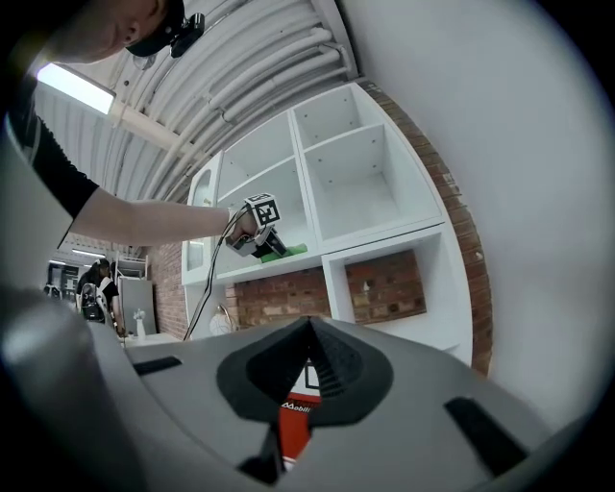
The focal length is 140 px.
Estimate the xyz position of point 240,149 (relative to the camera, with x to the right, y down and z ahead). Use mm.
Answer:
(-354, -502, 636)

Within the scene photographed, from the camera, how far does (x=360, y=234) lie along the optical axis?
30.2cm

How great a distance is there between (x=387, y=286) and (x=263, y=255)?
0.475 metres

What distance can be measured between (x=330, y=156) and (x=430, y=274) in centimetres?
47.2

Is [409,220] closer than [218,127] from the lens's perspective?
Yes

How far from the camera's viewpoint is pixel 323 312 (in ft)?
2.009

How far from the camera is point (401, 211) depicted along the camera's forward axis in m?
0.465

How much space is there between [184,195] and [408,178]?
240.7cm

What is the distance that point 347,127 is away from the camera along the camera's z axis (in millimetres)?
596

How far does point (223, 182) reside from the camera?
60.8cm

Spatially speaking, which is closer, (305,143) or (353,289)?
(305,143)

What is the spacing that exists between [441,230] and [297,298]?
61.7cm

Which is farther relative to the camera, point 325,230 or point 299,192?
point 299,192

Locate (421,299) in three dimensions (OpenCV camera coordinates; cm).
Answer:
(43.3, 20.6, 45.9)

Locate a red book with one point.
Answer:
[293, 423]

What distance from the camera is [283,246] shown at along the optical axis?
1.292 ft

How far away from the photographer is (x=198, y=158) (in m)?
1.218

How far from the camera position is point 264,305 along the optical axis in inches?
29.41
